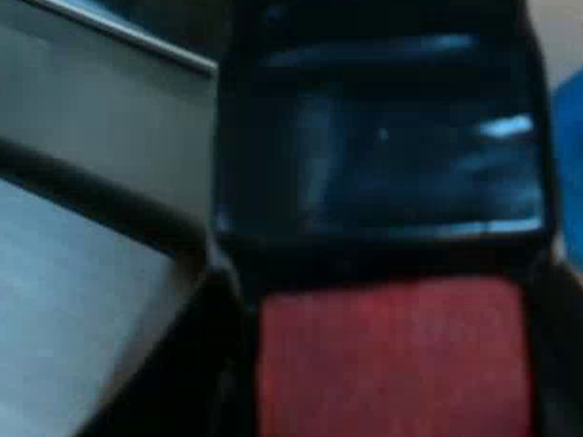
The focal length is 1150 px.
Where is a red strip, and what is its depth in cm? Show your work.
Location: (393, 388)
Endpoints: (258, 386), (530, 386)
Size in pixels = 530 − 258 = 272 px
Physical size ≈ 2.0 cm
Depth = focal length × physical size / size in pixels = 1150 × 2.0 / 272 = 8.5 cm
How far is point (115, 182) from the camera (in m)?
0.19
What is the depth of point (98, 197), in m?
0.19
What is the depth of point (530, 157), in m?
0.09
